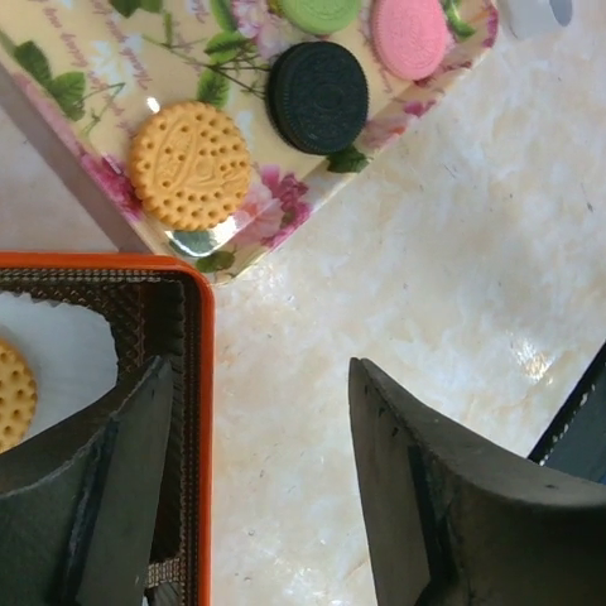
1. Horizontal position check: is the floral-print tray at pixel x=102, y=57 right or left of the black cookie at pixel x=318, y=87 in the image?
left
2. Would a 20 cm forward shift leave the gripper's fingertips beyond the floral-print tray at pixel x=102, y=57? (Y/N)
Y
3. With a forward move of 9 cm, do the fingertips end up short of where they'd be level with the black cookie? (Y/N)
Y
